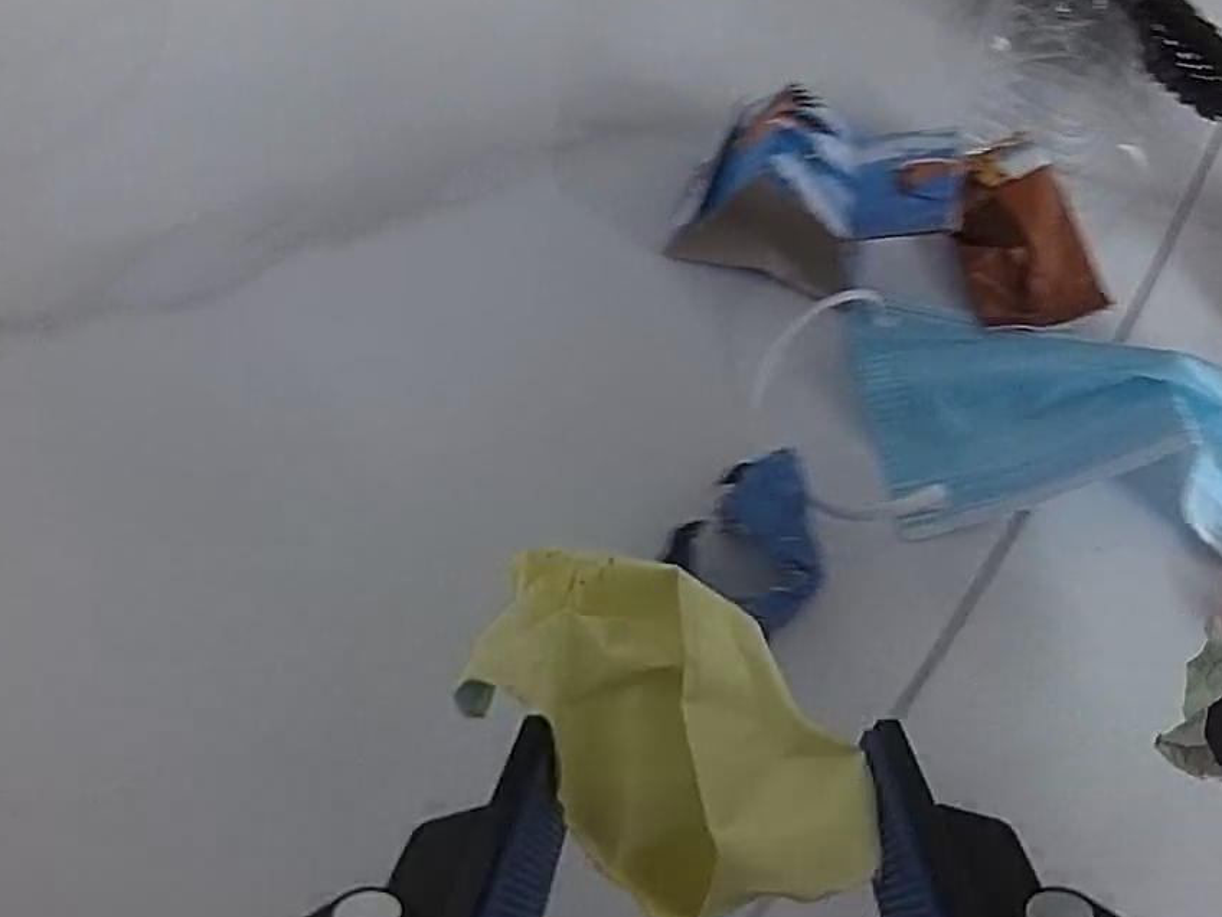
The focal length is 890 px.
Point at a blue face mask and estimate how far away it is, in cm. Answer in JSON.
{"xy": [983, 424], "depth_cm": 23.2}
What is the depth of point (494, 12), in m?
0.292
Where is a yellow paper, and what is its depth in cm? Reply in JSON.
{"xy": [703, 795], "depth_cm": 10.1}
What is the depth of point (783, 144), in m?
0.223
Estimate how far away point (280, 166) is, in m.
0.251
